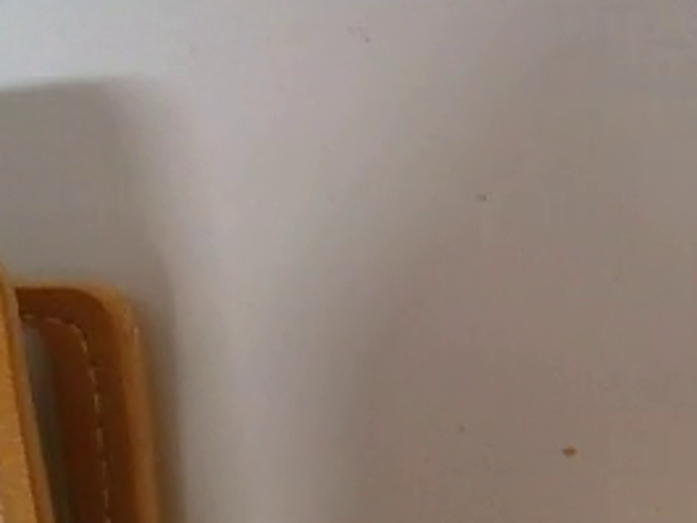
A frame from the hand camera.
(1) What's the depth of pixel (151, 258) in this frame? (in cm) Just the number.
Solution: 10.1
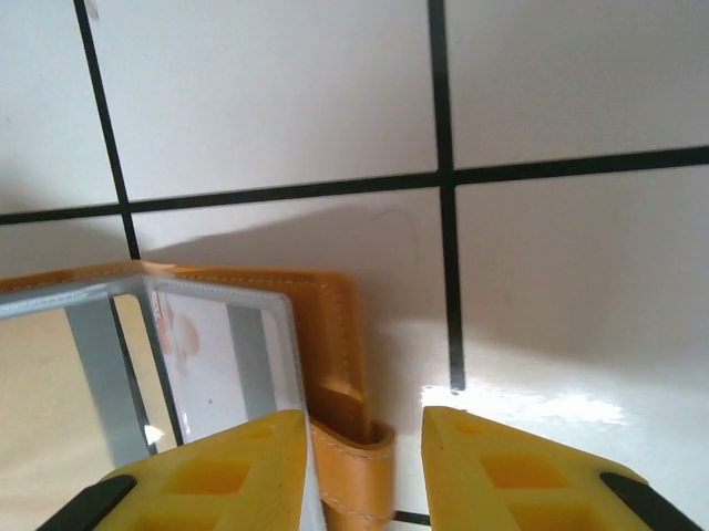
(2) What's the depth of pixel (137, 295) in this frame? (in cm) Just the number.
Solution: 12.5
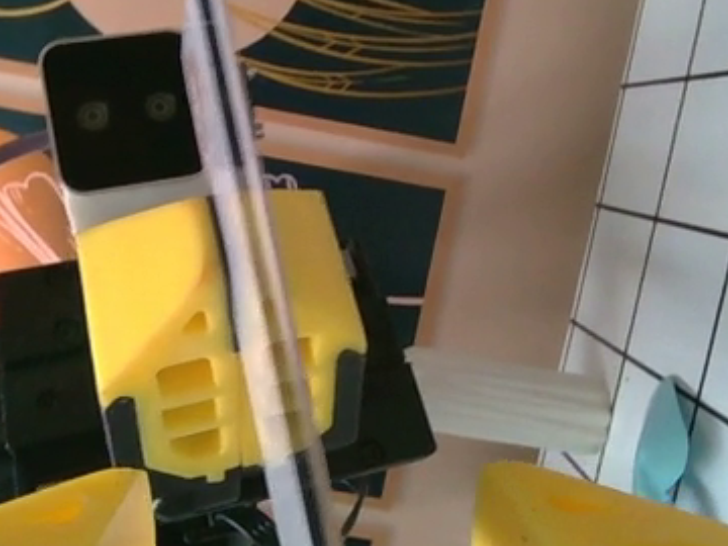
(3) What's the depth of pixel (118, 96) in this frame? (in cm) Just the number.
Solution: 21.0
